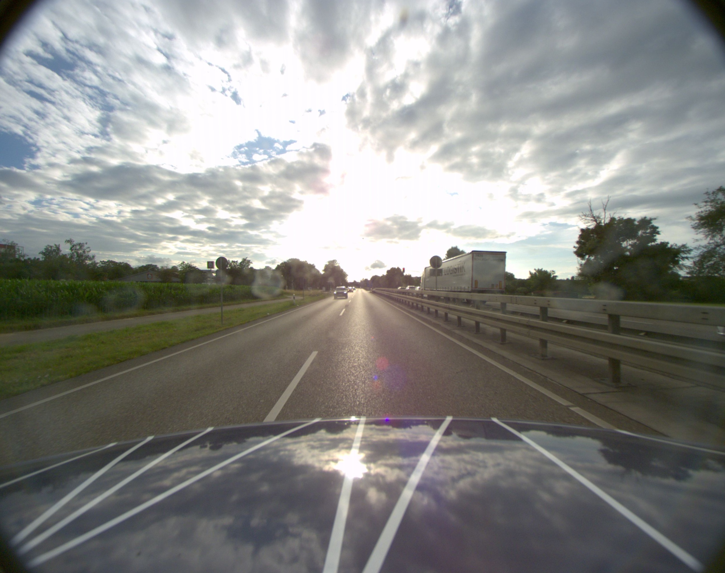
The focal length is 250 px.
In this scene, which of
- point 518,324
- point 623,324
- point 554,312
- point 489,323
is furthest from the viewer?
point 489,323

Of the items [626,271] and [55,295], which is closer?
[55,295]

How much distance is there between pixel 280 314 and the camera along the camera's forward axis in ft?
53.3

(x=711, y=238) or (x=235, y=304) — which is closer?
(x=711, y=238)

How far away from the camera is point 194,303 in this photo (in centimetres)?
2215

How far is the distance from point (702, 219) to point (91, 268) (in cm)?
11656

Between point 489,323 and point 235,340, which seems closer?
point 489,323

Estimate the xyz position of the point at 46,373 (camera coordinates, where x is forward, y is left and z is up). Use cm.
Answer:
(556, 692, -184)

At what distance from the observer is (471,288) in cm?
1879

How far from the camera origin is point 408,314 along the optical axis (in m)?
13.9

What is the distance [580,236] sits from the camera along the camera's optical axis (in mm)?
20457

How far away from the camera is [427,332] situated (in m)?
8.61

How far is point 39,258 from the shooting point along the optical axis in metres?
74.9

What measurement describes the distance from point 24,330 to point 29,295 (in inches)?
85.4

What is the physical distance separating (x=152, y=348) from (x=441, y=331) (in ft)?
28.8

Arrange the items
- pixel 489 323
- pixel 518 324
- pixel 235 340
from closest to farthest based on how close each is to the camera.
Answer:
1. pixel 518 324
2. pixel 489 323
3. pixel 235 340

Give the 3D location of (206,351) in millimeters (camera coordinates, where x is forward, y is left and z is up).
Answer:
(7203, 4468, -1745)

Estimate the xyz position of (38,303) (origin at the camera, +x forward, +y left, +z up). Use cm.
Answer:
(1142, 1460, -65)

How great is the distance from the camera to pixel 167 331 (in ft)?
37.4

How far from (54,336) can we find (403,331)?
1364 cm

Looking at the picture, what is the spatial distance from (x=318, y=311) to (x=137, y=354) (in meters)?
11.1

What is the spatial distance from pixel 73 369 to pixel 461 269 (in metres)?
21.2

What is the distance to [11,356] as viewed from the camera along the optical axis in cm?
701
